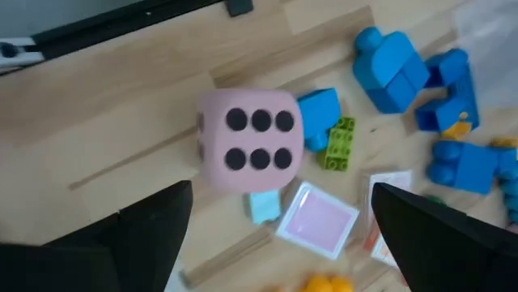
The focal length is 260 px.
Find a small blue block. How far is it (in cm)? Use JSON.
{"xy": [265, 201], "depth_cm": 27.7}
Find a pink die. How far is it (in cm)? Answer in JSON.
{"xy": [251, 139], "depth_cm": 19.5}
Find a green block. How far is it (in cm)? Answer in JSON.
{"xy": [333, 157], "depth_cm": 29.9}
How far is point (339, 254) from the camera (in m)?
0.340
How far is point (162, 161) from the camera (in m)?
0.249
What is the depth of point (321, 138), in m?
0.280
